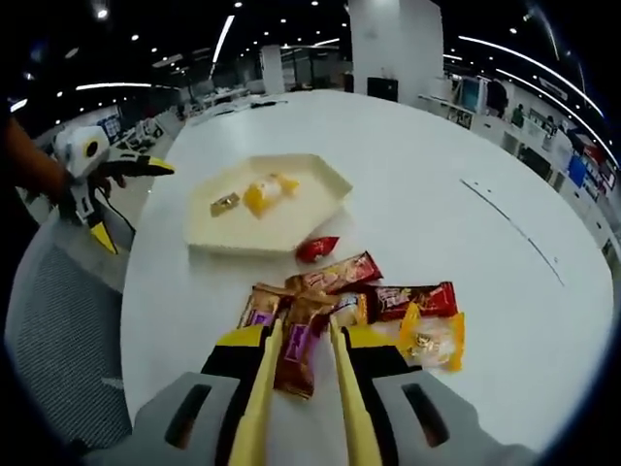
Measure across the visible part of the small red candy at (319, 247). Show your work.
Real size ≈ 4.3 cm
Edge pixels: (296, 258), (337, 240)
Apparent size = √((337 - 296)² + (258 - 240)²) = 45 px
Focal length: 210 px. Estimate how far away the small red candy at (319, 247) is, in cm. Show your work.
Distance = focal length · real size / apparent size = 210 · 4.3 / 45 = 20.1 cm
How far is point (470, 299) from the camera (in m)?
0.150
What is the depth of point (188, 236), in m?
0.195
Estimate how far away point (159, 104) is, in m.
3.905
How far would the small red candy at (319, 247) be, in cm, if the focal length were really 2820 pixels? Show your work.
Distance = focal length · real size / apparent size = 2820 · 4.3 / 45 = 269.5 cm
